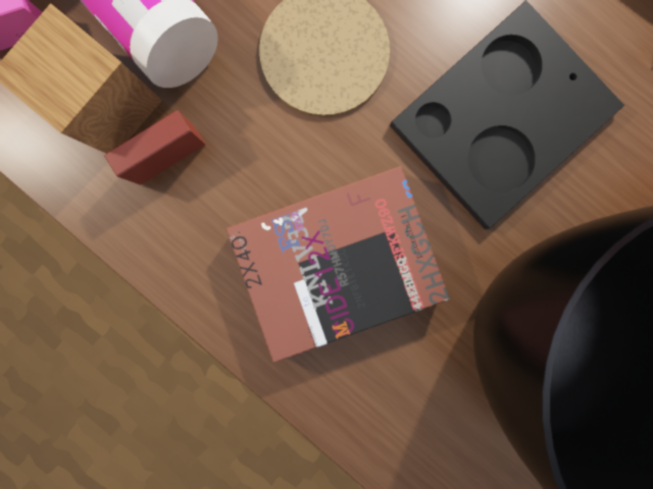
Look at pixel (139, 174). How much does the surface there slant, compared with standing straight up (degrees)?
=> 0
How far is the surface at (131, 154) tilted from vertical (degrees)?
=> 90
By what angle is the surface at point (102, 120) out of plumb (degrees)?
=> 0
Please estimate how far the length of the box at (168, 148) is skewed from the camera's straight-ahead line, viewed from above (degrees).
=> 59
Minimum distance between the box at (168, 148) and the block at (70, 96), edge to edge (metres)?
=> 0.013
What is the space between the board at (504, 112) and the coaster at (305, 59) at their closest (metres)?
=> 0.024
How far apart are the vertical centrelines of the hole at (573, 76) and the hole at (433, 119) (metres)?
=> 0.102
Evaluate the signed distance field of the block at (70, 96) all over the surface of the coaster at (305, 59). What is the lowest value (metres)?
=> 0.075
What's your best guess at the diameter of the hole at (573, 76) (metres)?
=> 0.006
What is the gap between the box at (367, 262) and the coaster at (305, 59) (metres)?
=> 0.053
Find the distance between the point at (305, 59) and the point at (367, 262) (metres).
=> 0.150
